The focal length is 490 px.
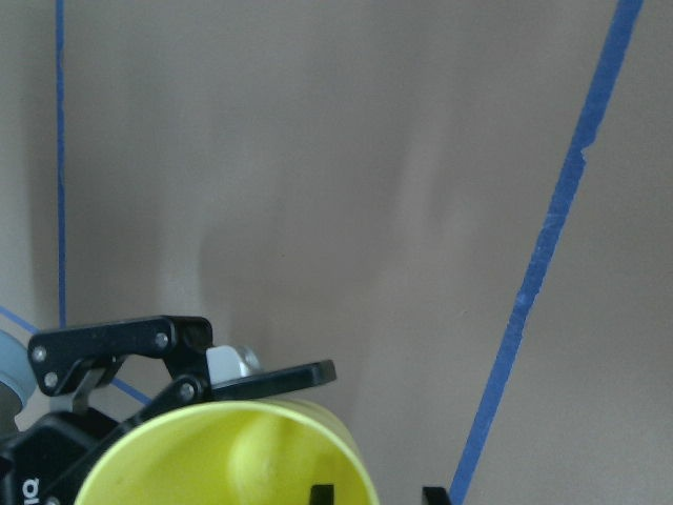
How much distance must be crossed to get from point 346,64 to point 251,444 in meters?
0.207

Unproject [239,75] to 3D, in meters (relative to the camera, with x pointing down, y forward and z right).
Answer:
(-0.114, 0.315, -0.063)

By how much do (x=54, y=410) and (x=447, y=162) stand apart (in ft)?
0.708

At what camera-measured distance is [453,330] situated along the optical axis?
0.284 meters

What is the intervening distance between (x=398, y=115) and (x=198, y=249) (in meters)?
0.186

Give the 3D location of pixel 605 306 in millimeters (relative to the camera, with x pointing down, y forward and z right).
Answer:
(28, 242, 134)

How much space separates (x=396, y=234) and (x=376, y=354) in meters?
0.081

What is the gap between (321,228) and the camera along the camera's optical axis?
1.022 ft

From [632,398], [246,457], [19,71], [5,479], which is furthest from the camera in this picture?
[19,71]

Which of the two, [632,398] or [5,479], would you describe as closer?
[5,479]

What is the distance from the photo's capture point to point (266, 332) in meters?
0.355

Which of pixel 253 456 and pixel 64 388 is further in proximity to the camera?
pixel 253 456

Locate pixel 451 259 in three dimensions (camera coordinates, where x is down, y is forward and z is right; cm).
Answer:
(0.5, 27.5, 6.5)

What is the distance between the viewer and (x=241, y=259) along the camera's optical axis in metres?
0.351

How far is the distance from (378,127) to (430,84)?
0.037 m

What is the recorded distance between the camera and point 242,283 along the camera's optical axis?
1.166 feet

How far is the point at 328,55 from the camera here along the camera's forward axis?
282 mm

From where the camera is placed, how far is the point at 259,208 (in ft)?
1.090

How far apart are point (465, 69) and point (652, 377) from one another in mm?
180

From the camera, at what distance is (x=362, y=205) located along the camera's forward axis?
0.964ft

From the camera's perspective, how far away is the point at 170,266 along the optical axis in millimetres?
388

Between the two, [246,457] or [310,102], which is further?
[310,102]

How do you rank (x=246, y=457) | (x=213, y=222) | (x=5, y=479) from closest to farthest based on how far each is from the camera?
(x=5, y=479)
(x=246, y=457)
(x=213, y=222)
